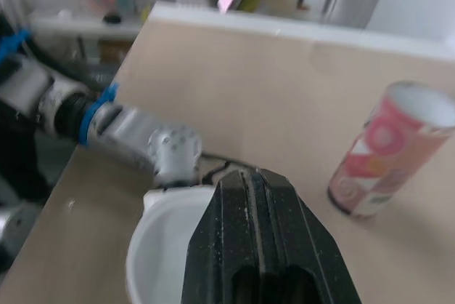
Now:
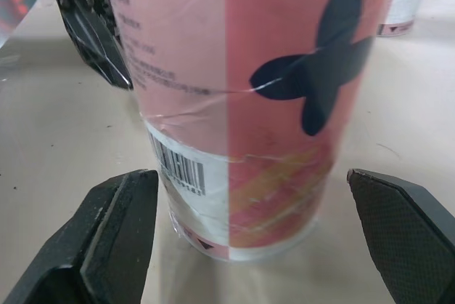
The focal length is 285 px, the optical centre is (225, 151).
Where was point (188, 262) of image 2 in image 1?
out of view
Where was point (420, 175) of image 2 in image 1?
out of view
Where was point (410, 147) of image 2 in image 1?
out of view
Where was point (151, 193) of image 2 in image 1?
on the gripper
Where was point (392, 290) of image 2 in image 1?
out of view
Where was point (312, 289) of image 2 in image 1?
out of view
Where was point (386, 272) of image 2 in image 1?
on the gripper
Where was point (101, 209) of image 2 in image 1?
on the gripper
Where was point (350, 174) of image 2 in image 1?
on the gripper
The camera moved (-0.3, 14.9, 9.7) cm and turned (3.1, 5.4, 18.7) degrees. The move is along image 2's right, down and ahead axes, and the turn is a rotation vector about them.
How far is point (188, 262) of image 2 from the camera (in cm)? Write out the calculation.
Match in image 1: out of view, so can't triangulate
Depth by eye ≈ 10.3 cm
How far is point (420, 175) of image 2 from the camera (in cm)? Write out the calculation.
Match in image 1: out of view, so can't triangulate
Depth by eye ≈ 13.0 cm
